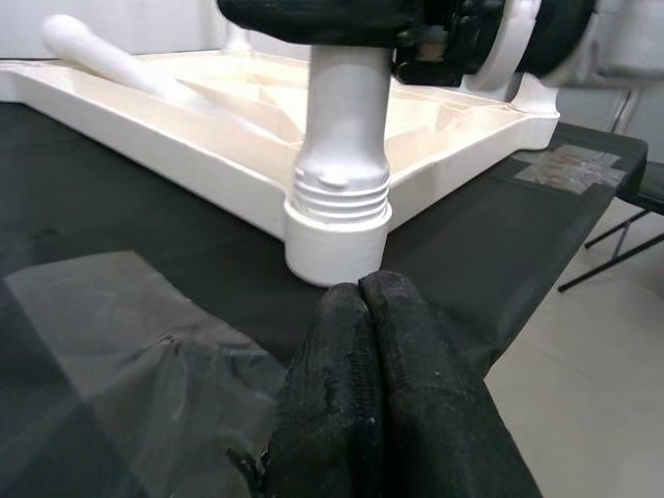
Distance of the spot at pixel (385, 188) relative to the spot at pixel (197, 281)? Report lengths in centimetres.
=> roughly 10.4 cm
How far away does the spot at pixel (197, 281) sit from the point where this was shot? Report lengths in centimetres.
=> 21.1 cm or so.
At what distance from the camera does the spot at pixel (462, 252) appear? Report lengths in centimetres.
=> Estimated at 26.8 cm.
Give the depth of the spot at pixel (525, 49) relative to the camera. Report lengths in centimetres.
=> Roughly 17.0 cm.
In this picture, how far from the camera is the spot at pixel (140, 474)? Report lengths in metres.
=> The depth is 0.130 m.
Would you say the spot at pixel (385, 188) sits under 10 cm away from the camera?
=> No.
